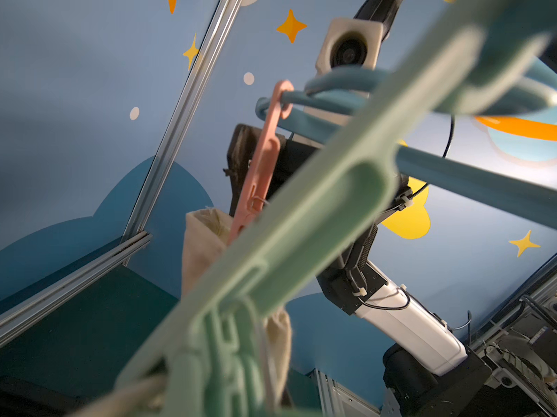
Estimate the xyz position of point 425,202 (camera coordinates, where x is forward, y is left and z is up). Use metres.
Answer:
(0.655, -0.378, 0.011)

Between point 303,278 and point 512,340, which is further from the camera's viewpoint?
point 512,340

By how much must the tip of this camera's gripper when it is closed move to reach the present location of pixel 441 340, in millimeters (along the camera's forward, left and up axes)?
(212, -211, -97)

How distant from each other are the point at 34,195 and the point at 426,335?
543 millimetres

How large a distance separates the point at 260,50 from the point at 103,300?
652 millimetres

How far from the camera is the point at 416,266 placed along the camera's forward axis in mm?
697

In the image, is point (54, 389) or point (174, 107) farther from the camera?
point (174, 107)

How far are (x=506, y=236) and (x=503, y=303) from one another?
20.1cm

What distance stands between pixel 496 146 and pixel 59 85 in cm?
85.1

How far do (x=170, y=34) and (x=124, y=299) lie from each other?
539mm

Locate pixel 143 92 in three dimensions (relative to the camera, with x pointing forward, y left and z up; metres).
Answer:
(0.409, 0.243, 0.193)

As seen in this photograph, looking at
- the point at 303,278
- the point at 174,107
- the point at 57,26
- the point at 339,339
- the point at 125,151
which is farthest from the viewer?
the point at 339,339

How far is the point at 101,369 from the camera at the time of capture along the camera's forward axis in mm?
385

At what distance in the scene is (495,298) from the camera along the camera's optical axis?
72.7 cm

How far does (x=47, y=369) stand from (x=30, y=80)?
0.411m

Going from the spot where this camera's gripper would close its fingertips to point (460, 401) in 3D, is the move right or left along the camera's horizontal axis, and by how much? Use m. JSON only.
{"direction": "right", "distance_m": 0.252}

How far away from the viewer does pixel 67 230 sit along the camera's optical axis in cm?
39.6

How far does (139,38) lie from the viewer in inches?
13.37

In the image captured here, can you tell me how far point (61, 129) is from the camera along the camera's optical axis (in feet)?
0.931

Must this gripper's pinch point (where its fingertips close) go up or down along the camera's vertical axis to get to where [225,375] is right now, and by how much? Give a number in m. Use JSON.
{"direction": "up", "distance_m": 0.022}

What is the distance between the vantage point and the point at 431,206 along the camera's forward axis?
657mm

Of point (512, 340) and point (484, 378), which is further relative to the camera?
point (512, 340)

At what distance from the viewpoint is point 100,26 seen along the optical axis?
0.272m

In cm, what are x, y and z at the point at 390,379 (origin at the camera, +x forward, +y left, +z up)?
(36.3, -17.2, -24.9)

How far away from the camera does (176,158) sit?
2.005 ft

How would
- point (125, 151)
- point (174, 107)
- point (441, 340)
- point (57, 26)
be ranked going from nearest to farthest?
point (57, 26) → point (441, 340) → point (125, 151) → point (174, 107)

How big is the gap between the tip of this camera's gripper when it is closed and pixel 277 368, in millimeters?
30
